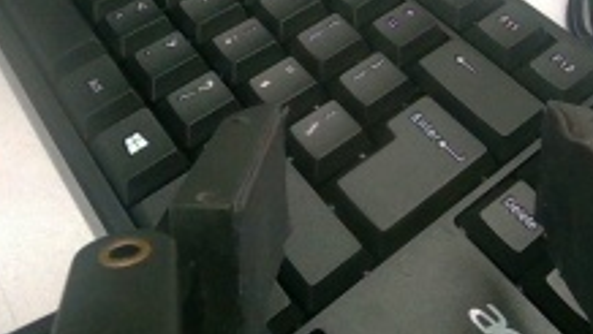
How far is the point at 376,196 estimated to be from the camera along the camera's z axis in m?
0.133

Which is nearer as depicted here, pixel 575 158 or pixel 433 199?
pixel 575 158

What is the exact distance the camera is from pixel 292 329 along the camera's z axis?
0.126 metres

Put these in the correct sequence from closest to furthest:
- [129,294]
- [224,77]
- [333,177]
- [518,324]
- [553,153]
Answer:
[129,294], [553,153], [518,324], [333,177], [224,77]

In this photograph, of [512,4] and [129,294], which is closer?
[129,294]

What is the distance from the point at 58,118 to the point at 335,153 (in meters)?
0.075

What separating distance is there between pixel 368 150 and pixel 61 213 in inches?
3.26

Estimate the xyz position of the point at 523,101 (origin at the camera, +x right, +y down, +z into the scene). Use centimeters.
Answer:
(5.7, -1.6, 14.1)

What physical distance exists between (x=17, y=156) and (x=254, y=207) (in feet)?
0.397

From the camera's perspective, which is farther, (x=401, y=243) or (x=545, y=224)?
(x=401, y=243)

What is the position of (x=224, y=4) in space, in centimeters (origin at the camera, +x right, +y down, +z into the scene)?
(-2.0, -4.7, 17.1)

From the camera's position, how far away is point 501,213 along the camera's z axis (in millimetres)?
127

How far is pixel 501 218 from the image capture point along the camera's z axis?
127mm

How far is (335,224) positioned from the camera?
0.434ft

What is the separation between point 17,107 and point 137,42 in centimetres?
4.5

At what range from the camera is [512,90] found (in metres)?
0.143

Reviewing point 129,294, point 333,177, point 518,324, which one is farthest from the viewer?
point 333,177

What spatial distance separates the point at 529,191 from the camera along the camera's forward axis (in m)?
0.129

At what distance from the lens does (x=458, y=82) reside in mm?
146

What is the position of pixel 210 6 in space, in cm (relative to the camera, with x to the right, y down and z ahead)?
(-2.4, -4.6, 17.0)

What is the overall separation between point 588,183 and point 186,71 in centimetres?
11.1

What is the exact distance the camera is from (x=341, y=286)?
129 millimetres

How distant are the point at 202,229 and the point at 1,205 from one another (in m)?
0.115
